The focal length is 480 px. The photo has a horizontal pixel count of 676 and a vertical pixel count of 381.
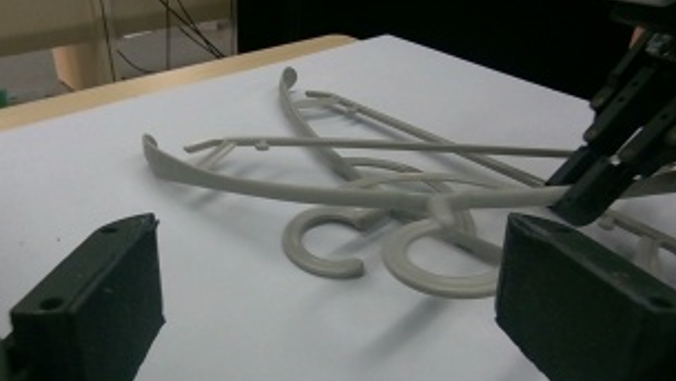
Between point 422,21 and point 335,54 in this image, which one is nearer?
point 335,54

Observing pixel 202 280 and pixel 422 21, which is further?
pixel 422 21

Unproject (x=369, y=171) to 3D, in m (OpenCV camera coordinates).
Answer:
(0.023, -0.014, 0.380)

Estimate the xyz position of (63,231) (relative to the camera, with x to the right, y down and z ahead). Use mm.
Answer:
(-178, 26, 294)

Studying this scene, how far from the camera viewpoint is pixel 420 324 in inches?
10.50

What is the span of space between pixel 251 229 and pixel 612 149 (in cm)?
22.6

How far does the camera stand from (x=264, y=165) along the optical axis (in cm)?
38.7

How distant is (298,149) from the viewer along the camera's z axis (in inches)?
16.27

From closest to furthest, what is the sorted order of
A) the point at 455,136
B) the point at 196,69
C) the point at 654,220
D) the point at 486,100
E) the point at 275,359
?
the point at 275,359
the point at 654,220
the point at 455,136
the point at 486,100
the point at 196,69

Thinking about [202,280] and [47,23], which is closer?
[202,280]

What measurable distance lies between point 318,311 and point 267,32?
1.446 metres

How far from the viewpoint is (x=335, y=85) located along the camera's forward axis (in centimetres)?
54.4

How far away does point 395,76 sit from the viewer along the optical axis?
58.3 cm

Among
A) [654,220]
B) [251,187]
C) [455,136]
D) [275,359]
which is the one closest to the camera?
[275,359]

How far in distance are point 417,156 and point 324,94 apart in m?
0.123

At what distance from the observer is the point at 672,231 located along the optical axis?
1.210ft

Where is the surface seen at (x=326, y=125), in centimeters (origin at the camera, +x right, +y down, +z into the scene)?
(-1.1, -6.2, 45.8)

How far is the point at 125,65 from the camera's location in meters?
1.815

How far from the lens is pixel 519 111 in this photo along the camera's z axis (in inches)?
20.79

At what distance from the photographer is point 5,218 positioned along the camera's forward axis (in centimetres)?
29.8

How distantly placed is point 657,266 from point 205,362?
0.926 ft

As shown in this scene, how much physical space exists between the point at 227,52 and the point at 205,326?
5.988 ft

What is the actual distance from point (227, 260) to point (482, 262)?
162 mm
